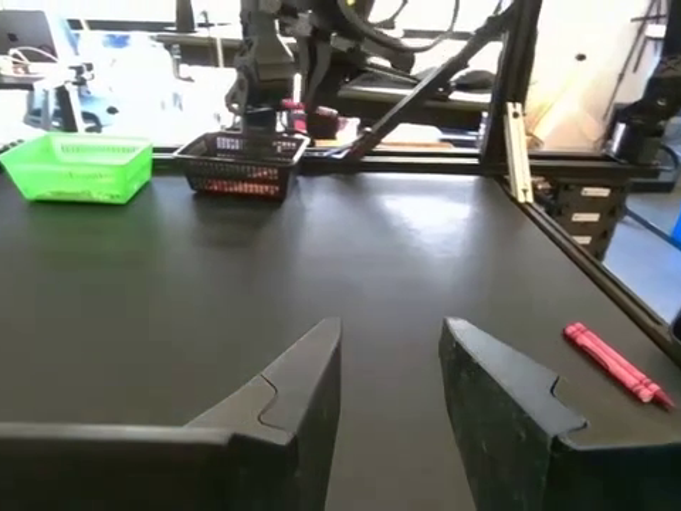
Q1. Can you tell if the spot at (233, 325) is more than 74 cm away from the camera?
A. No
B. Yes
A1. A. No

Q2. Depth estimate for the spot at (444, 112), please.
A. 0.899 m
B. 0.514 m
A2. A. 0.899 m

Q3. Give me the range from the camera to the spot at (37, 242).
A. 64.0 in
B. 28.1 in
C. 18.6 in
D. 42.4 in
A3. C. 18.6 in

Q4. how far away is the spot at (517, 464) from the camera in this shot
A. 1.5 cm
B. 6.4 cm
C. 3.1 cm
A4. B. 6.4 cm

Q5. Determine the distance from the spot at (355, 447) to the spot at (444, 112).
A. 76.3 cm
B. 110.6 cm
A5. A. 76.3 cm

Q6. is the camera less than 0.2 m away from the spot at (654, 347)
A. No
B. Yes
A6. A. No

